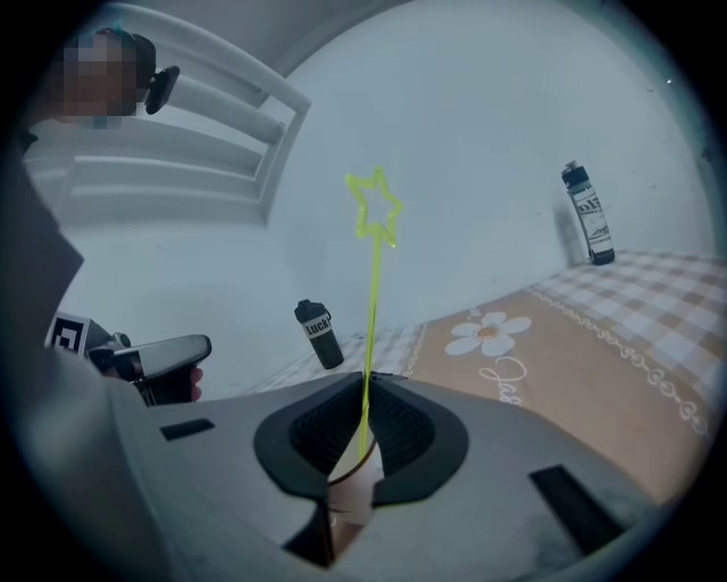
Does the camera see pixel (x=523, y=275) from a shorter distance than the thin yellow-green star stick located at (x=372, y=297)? yes
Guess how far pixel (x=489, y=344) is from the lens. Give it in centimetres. It's 25.9 centimetres away.
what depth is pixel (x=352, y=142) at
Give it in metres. 0.540 metres, roughly.
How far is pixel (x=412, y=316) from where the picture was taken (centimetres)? Looks like 56.0 centimetres.
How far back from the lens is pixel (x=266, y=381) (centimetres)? I'd say 56.6 centimetres.
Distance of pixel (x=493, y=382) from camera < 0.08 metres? no
